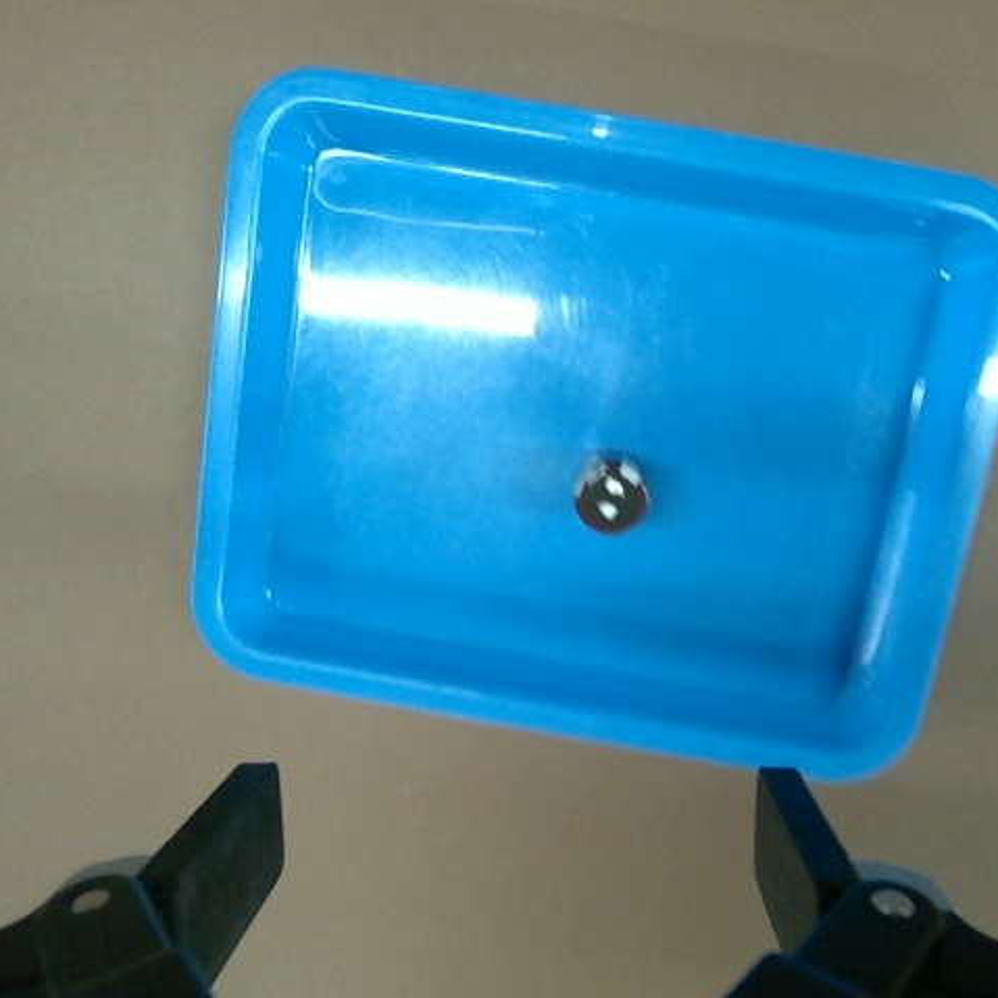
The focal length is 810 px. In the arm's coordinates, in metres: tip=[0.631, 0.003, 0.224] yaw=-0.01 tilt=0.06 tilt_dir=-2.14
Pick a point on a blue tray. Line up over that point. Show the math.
Blue tray: at (486, 294)
Spot straight below the gripper: (563, 571)
Error right in the image ≈ -0.031 m
Error up in the image ≈ 0.129 m
Image right, in the arm's axes = (cos(yaw), sin(yaw)) = (cos(-0.01), sin(-0.01)) = (1.000, -0.010)
Image up, in the arm's axes = (-sin(yaw), cos(yaw)) = (0.010, 1.000)
Move = error right × image right + error up × image up = -0.031 × (1.000, -0.010) + 0.129 × (0.010, 1.000) = (-0.030, 0.129) m
Goal = tip + move = (0.631, 0.003) + (-0.030, 0.129) = (0.601, 0.132) m
Distance to move = √((-0.030)² + 0.129²) = 0.132 m
Already lined up (within 0.02 m)? 0.132 ≥ 0.02, so no
